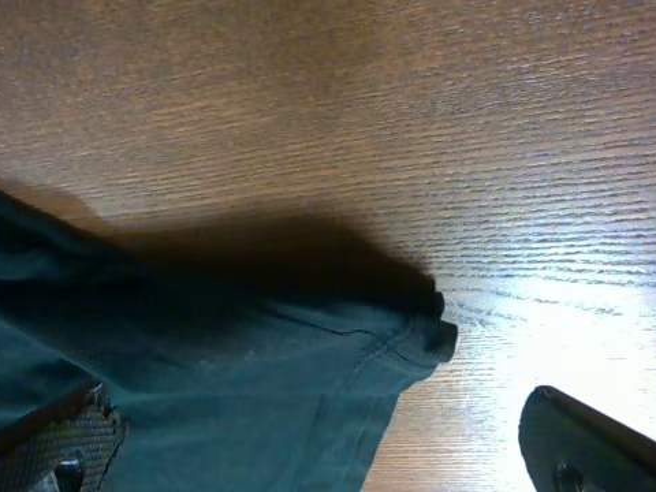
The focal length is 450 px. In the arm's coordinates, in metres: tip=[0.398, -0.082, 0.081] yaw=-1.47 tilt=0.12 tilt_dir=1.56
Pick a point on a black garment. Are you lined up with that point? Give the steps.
Black garment: at (256, 377)
Going straight down, the gripper lands at: (345, 242)
Gap right in the picture ≈ -0.039 m
Gap up in the picture ≈ -0.067 m
Picture right, in the arm's axes = (cos(yaw), sin(yaw)) = (cos(-1.47), sin(-1.47)) = (0.101, -0.995)
Picture up, in the arm's axes = (-sin(yaw), cos(yaw)) = (0.995, 0.101)
Move = gap right × picture right + gap up × picture up = -0.039 × (0.101, -0.995) + (-0.067) × (0.995, 0.101) = (-0.071, 0.032) m
Goal = tip + move = (0.398, -0.082) + (-0.071, 0.032) = (0.327, -0.050) m
Length of the move = √((-0.071)² + 0.032²) = 0.078 m
Lined up (within 0.02 m)? 0.078 ≥ 0.02, so no
